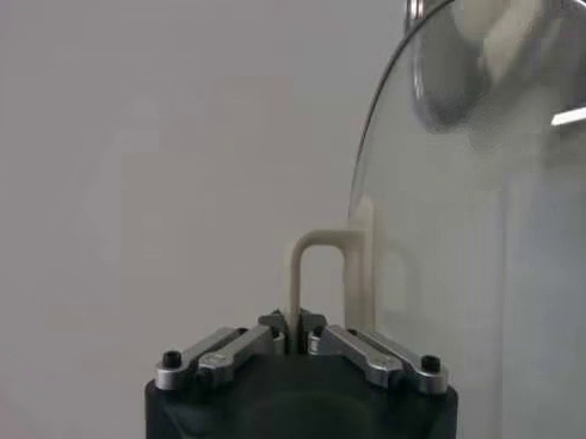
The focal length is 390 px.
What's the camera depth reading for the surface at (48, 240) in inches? Roughly 24.8 inches
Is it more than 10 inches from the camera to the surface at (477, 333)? Yes
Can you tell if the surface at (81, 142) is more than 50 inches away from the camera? No
